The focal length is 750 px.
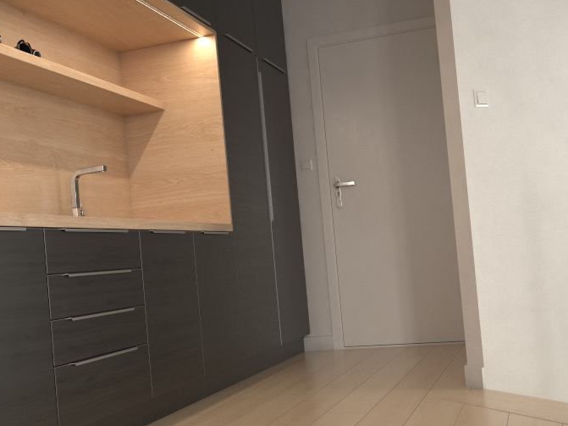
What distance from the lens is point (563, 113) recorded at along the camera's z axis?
3550mm

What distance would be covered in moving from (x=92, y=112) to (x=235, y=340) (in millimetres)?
1404

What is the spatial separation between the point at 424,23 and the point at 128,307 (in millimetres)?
2979

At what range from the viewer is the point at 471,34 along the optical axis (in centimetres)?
335

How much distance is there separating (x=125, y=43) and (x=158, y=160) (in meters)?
0.65

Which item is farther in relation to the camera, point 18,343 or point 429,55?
point 429,55

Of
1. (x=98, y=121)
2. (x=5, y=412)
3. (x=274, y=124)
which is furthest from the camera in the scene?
(x=274, y=124)

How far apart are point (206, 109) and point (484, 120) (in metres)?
1.52

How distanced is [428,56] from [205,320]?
7.97 ft

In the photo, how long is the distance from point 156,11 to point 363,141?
6.16 ft

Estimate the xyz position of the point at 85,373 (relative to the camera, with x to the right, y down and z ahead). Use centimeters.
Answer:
(-70, 57, 264)

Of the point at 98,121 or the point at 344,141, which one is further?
the point at 344,141

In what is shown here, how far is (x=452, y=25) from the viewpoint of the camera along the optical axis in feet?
10.8

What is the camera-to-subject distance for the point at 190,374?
3.38 metres

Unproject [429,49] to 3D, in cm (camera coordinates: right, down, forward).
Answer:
(95, -107, 493)

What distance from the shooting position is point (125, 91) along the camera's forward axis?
3.78 meters

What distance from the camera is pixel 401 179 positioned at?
496 cm

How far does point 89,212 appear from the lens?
150 inches

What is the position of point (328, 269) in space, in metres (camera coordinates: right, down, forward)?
(0.31, 0.39, 5.09)

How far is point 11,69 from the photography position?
3.14 m

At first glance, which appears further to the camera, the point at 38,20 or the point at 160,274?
the point at 38,20

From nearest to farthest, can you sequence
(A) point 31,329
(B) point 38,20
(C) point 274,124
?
1. (A) point 31,329
2. (B) point 38,20
3. (C) point 274,124

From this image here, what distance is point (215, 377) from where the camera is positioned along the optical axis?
3.74 m
